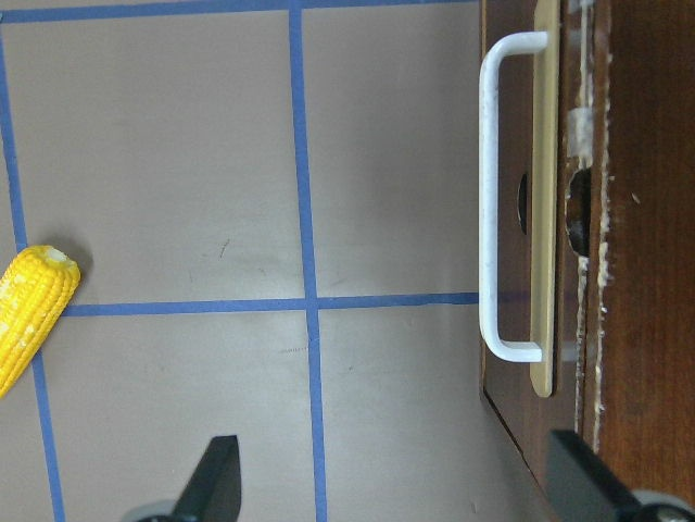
Q1. Give me the depth of the spot at (340, 96). Give it in metres.
A1. 0.397

Q2. The spot at (207, 493) is how far from the camera? Give it in metres.
A2. 0.115

Q3. What's the as-the-crow-flies distance from the spot at (277, 405) to the spot at (240, 299)? Give it in metres.
A3. 0.098

Q4. I'm checking: the spot at (526, 17) further than 0.5 metres from the camera?
A4. No

Q5. Compute the norm of the vector from the spot at (526, 17) to the spot at (207, 493). Give it in metres.
A5. 0.282

Q6. In this image, is the spot at (450, 128) over 0.65 metres away from the camera?
A6. No

